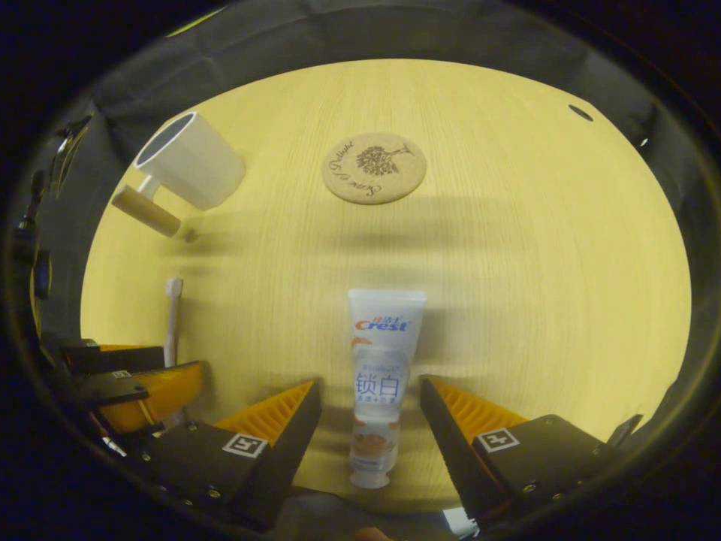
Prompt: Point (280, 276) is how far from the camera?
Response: 185 mm

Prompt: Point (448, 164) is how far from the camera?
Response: 191 mm

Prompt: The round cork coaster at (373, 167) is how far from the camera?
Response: 198 mm

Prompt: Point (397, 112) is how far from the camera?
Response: 222 mm

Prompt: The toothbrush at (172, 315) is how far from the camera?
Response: 187 mm

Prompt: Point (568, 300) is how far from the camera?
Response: 141 mm

